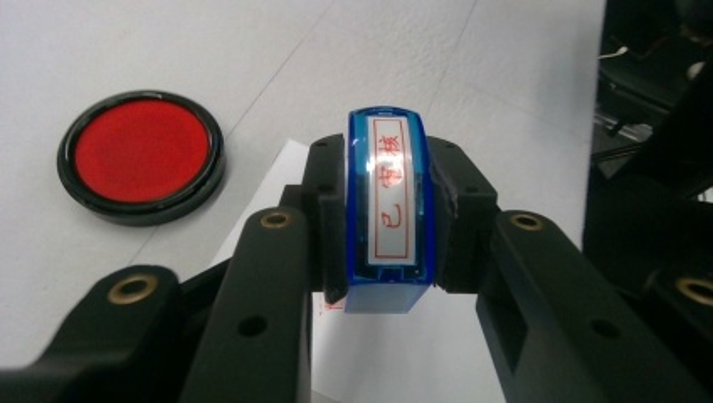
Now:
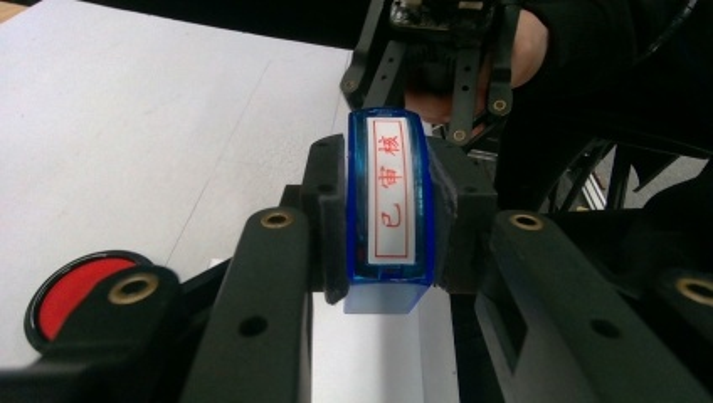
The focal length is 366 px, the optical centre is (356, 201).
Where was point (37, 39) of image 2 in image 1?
out of view
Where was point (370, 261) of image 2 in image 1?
moved
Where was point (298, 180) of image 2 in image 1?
[413, 71]
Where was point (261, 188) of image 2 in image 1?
[365, 69]
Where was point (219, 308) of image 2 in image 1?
on the gripper
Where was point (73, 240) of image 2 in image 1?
[131, 71]
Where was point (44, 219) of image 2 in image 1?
[104, 35]
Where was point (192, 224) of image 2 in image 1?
[273, 89]
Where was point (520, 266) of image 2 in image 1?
on the gripper
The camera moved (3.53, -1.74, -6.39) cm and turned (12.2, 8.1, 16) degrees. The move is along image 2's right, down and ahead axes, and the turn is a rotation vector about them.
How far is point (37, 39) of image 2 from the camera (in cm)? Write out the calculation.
Match in image 1: out of view, so can't triangulate
Depth by eye ≈ 40.2 cm
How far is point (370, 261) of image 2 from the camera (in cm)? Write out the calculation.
Match in image 1: it moved, so can't triangulate
Depth by eye ≈ 9.4 cm
